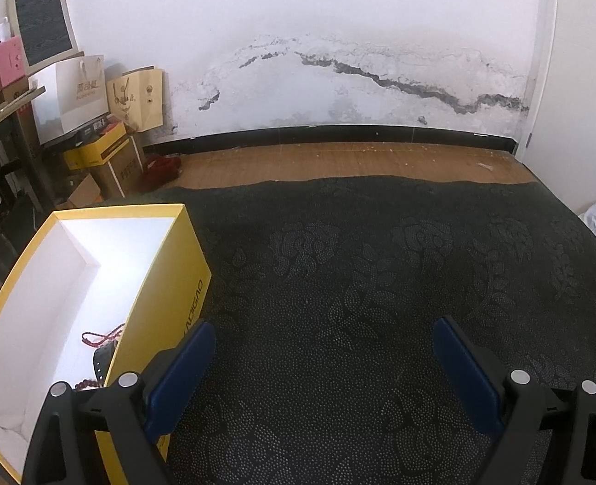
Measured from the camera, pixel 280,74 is 128.8 cm away.
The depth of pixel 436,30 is 105.0 cm.
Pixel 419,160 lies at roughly 139.1 cm from the camera.
